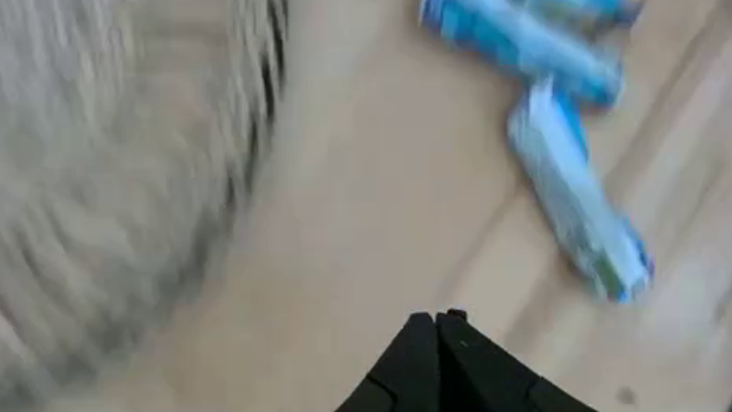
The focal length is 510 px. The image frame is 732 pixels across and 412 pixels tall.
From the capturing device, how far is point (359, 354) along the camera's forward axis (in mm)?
256

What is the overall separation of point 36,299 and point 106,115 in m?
0.080

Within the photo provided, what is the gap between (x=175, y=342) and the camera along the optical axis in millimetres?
227

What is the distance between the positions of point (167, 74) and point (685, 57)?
0.345 meters

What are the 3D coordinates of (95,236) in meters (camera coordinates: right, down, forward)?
(-0.113, 0.013, 0.215)

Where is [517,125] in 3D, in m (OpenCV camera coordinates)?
(0.084, -0.044, 0.282)

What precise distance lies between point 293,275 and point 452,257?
8.9 cm

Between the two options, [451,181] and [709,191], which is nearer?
[451,181]

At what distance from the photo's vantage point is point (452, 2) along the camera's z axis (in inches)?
10.57

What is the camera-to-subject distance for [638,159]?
0.335 meters

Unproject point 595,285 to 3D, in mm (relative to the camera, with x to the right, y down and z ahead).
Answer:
(138, 48, 297)

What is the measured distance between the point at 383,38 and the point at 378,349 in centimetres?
16.4

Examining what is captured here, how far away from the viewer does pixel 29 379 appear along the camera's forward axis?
0.659 feet

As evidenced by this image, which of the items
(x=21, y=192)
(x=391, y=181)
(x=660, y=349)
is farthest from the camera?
(x=660, y=349)

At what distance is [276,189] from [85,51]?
0.320 ft

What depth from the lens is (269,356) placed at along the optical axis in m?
0.241

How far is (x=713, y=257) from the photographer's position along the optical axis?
0.354 metres

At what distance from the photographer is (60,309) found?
0.208 meters

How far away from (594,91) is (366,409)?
286mm

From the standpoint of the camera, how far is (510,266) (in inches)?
11.51

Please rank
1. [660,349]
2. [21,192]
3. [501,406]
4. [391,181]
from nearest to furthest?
[501,406] → [21,192] → [391,181] → [660,349]

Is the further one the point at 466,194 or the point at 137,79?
the point at 466,194

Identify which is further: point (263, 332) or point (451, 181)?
point (451, 181)
